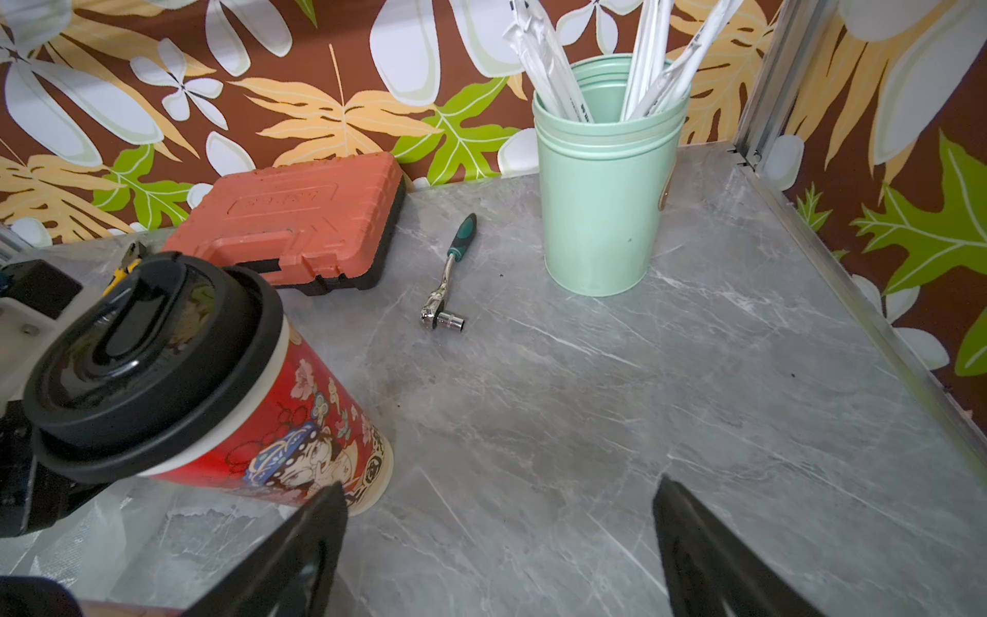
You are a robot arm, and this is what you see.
Q: If the orange toolbox at 303,221 were pushed sideways toward the image's nearest edge, would it go right or left?
A: left
Q: Where should a robot be, right or left of the orange toolbox at 303,221, to pull it away from the side edge of the picture it's nearest?
A: right
